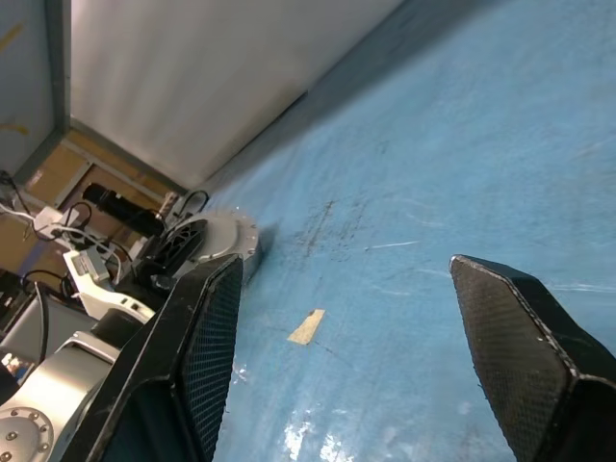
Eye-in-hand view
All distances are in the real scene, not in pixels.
**Question:** Quick check: how far is pixel x=104, y=82 from pixel x=349, y=414?
**Answer:** about 0.909 metres

**Question:** From the camera, how far is pixel x=592, y=117?
**Answer:** about 0.168 metres

**Question:** Say whether pixel x=328, y=167 is located less than 0.2 metres from the camera that shot this.
**Answer:** no

**Question:** Range to pixel x=139, y=338?
**Answer:** about 0.067 metres

